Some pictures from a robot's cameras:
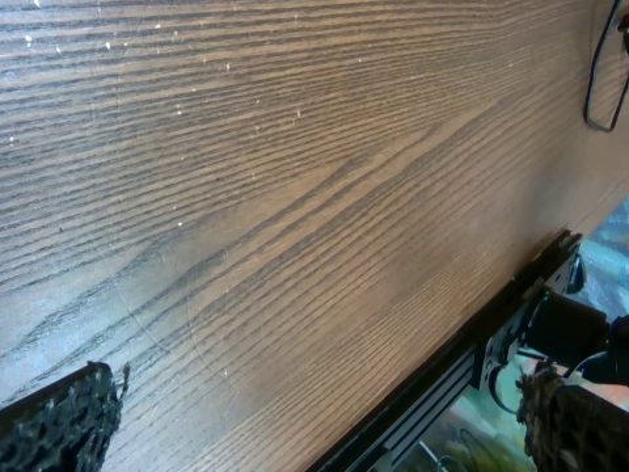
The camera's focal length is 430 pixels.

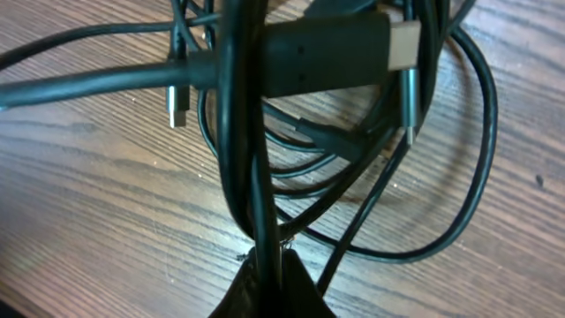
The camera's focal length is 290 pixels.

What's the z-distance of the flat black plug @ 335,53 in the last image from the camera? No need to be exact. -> About 75 millimeters
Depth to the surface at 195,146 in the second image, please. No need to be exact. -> About 172 millimeters
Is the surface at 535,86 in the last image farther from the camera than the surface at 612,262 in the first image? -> No
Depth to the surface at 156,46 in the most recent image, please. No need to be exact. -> About 166 millimeters
